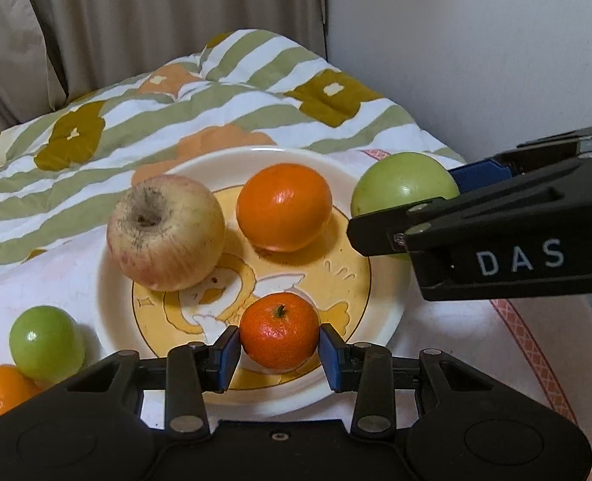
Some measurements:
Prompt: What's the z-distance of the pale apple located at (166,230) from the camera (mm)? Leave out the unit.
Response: 156

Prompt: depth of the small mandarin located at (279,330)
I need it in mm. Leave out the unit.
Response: 131

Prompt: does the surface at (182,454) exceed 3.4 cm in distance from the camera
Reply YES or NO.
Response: YES

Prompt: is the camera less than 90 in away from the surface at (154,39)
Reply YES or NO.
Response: YES

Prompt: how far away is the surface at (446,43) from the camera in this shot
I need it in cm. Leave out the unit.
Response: 63.9

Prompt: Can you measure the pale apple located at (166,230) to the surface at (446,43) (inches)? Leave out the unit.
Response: 33.0

